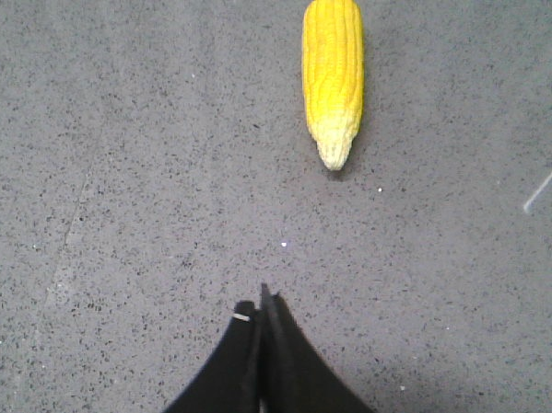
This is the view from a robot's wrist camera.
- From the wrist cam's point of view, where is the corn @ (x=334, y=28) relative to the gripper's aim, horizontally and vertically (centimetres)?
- 6 centimetres right and 8 centimetres up
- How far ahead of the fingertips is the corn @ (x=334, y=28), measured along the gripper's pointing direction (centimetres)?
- 30 centimetres
